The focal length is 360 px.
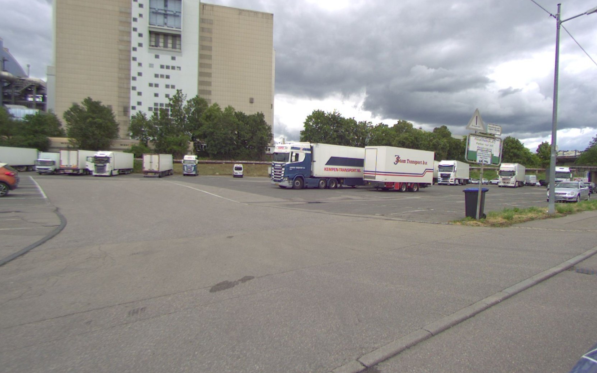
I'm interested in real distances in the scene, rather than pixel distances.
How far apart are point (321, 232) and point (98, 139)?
84.5m

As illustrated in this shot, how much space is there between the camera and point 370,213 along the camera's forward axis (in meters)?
12.6

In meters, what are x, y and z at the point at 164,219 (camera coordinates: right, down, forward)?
(-3.70, 0.88, 10.03)

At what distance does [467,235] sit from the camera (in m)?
8.87

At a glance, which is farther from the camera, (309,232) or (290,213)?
(290,213)

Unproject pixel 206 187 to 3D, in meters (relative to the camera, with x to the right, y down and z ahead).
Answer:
(-6.60, 0.07, 25.76)

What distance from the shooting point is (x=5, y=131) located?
77156mm

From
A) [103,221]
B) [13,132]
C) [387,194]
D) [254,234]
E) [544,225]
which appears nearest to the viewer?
[254,234]

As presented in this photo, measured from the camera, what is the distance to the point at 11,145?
2378 inches

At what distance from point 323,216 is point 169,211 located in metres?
5.27

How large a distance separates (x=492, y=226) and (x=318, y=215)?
5176 mm

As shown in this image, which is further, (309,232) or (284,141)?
(284,141)

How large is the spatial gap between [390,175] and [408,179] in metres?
2.62

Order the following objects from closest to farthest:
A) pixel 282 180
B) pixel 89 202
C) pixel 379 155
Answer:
pixel 89 202
pixel 282 180
pixel 379 155

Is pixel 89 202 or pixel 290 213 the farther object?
pixel 89 202

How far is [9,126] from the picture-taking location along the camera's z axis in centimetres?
7680

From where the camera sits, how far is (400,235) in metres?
8.41

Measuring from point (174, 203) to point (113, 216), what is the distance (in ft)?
17.4

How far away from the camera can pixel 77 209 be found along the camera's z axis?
41.9ft

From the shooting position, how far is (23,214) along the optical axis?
11.2 metres

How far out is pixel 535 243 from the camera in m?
8.16

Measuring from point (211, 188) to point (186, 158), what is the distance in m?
49.2

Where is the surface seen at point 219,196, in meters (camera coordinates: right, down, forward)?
(-4.36, 0.54, 19.91)
